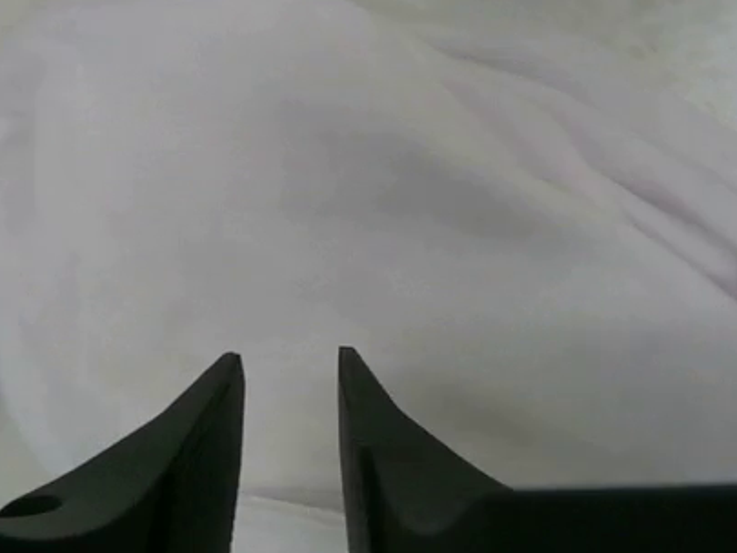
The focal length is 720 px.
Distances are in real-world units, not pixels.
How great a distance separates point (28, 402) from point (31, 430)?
1.2 centimetres

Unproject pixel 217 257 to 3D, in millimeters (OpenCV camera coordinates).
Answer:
(-51, -6, 238)

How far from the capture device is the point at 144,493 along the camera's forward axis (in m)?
0.077

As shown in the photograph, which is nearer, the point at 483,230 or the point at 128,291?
the point at 483,230

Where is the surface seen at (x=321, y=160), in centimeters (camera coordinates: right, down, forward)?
(-1.5, -3.5, 21.7)

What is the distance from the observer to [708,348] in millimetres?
171

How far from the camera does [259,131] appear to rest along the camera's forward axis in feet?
0.745

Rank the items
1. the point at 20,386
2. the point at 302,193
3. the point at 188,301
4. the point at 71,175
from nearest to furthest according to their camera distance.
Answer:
the point at 302,193 → the point at 188,301 → the point at 71,175 → the point at 20,386

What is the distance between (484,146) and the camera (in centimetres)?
19.2

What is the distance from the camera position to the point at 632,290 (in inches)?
7.00

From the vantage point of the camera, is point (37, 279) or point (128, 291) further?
point (37, 279)

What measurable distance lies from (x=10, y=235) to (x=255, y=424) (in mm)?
143

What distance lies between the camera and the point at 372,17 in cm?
20.5

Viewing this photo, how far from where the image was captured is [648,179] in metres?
0.174

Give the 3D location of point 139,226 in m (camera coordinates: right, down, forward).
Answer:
(-0.083, -0.018, 0.255)

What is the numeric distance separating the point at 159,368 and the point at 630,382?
159 mm

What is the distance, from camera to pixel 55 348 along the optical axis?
0.923 ft

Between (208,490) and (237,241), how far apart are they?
0.140m

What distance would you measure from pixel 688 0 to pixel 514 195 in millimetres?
59

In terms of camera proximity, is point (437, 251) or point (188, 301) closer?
point (437, 251)

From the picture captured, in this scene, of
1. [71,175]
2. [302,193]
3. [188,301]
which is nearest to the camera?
[302,193]

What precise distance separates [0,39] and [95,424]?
0.165m

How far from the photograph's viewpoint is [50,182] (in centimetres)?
27.7
